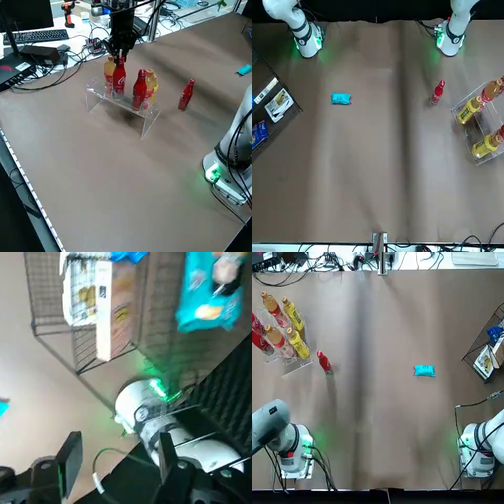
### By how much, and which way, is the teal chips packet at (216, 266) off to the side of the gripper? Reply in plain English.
2.8 inches right, more or less.

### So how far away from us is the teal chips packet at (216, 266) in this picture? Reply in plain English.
7.0 inches, roughly.

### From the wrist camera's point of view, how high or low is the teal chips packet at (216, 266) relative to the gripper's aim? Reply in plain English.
Nudge it 4.8 inches up.

